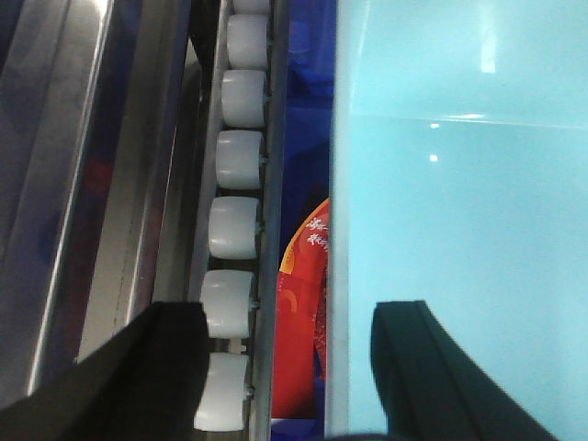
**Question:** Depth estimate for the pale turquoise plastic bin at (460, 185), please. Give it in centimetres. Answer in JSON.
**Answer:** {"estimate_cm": 23.1}

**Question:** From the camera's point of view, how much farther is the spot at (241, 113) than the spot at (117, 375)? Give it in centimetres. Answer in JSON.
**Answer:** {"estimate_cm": 16.8}

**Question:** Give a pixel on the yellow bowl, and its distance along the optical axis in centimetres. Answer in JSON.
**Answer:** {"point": null, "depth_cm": null}

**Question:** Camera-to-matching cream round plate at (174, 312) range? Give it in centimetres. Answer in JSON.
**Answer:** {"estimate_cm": null}

